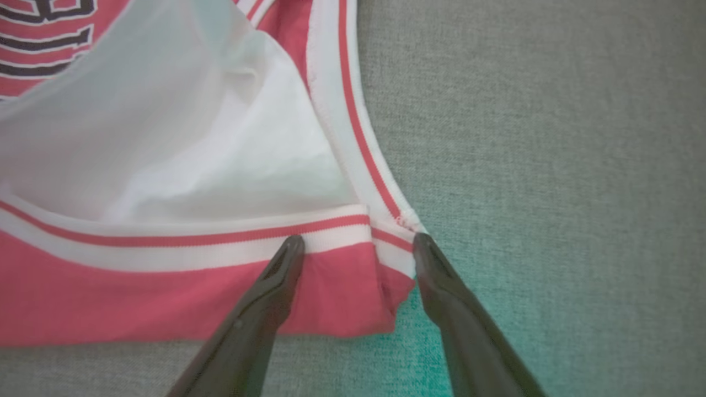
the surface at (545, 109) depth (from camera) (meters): 0.12
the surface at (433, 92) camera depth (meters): 0.12
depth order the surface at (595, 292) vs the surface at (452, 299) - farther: surface at (595, 292)
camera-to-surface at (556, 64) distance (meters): 0.12
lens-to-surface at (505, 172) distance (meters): 0.11
